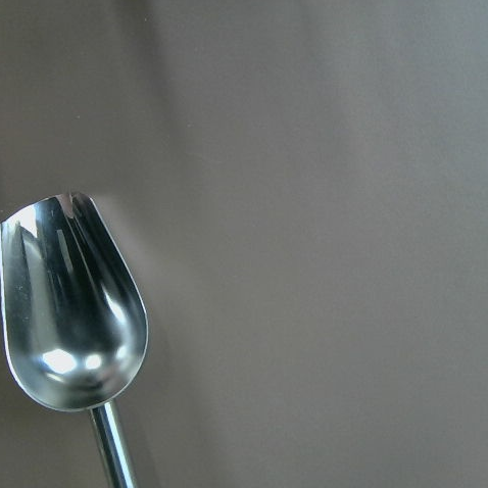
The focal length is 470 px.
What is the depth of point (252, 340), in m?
0.358
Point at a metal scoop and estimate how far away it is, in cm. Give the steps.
Position in the image: (72, 308)
Opposite edges: (6, 349), (147, 336)
Size in the image = √((147 − 6)² + (349 − 336)²) = 142 px
Actual size ≈ 9.7 cm
Depth = focal length × actual size / size in the image = 470 × 9.7 / 142 = 32.1 cm
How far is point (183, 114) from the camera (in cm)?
34.9
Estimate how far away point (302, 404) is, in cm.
36.0
